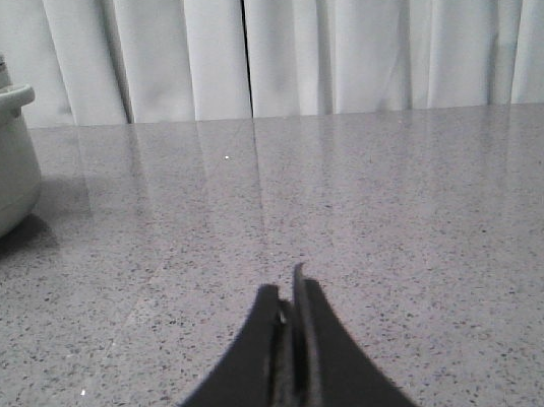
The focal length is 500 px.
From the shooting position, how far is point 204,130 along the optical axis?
28.59 inches

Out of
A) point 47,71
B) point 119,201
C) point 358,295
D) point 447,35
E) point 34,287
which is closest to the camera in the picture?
point 358,295

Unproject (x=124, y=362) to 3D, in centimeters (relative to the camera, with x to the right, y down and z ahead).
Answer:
(-7.7, 8.4, 27.0)

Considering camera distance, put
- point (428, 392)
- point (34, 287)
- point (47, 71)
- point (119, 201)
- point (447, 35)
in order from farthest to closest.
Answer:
point (47, 71) > point (447, 35) > point (119, 201) > point (34, 287) > point (428, 392)

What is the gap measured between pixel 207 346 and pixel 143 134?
0.506m

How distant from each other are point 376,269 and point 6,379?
22.2cm

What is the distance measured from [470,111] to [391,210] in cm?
37.3

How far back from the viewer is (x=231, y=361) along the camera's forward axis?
3.23 inches

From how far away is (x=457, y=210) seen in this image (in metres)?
0.411

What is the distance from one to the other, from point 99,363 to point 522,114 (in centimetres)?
62.5

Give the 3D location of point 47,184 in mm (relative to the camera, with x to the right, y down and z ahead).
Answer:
(-246, -21, 555)

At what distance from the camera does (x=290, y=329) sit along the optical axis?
95mm

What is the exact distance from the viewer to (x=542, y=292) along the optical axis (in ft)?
0.975

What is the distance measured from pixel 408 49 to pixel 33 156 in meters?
0.529

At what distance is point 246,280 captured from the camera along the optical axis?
33.4 cm

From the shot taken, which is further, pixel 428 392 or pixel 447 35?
pixel 447 35

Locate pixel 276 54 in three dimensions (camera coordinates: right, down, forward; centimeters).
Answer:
(0.6, -22.2, 73.8)

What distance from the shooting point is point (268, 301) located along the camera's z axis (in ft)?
0.336

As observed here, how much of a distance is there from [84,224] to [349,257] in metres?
0.236

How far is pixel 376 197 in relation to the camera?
448 mm

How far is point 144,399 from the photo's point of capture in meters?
0.244

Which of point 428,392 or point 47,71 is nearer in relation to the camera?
point 428,392

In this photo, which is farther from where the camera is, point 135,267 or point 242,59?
point 242,59
